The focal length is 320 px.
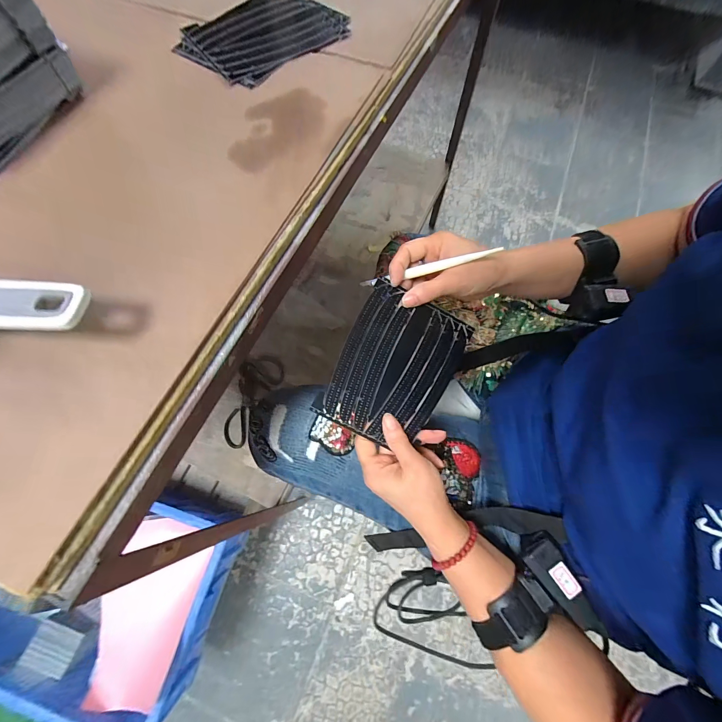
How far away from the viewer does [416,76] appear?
0.383 meters

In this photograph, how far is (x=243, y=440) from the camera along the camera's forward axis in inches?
27.92

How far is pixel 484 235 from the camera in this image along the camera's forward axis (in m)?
1.185

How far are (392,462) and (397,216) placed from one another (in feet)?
2.569

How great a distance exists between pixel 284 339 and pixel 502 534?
61.6 centimetres

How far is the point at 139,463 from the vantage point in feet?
0.702

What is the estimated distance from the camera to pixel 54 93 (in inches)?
12.23

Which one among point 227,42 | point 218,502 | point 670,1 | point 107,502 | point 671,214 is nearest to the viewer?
point 107,502

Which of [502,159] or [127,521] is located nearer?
[127,521]

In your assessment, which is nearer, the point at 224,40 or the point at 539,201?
the point at 224,40

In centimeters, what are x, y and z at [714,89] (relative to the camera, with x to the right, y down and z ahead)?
(137.6, -105.7, 122.6)

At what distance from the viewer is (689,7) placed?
3.407ft

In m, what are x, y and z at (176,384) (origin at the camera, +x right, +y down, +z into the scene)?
(-0.132, 0.017, 0.225)

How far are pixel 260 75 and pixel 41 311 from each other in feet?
1.109

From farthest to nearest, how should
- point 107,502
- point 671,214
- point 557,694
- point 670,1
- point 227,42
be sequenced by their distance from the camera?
point 670,1 > point 227,42 > point 671,214 > point 557,694 > point 107,502

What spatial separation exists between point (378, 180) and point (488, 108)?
2.735 ft

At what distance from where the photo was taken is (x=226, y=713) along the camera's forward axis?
74.9 centimetres

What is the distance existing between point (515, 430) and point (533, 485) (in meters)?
0.058

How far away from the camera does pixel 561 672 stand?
25.1 cm

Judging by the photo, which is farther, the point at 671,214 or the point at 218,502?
the point at 218,502

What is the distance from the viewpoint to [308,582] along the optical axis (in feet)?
2.754

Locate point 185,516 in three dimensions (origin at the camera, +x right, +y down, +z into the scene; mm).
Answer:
(-342, 302, 614)

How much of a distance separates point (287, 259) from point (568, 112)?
1.767 metres
